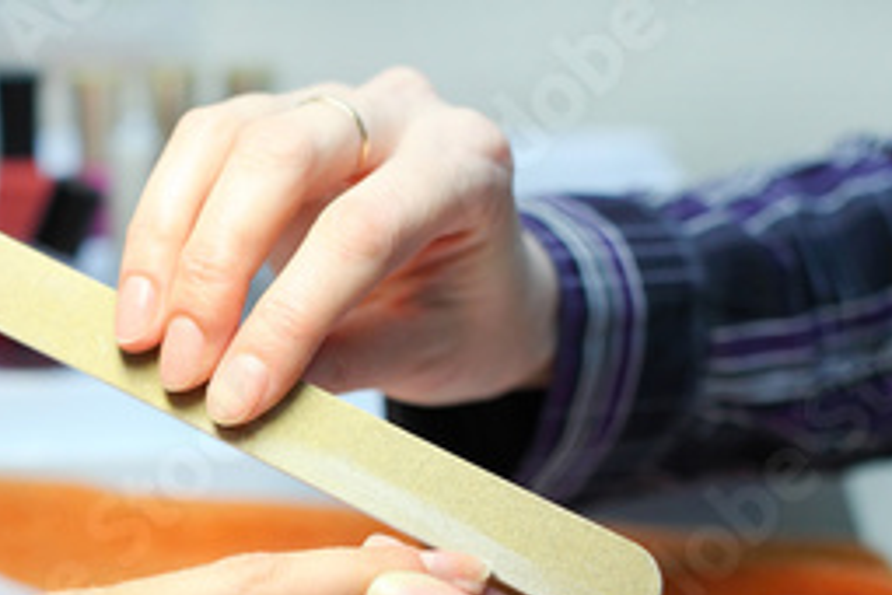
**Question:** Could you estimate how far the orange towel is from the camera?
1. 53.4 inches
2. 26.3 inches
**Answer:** 2.

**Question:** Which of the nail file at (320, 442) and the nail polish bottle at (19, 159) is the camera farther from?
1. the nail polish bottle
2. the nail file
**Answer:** 1.

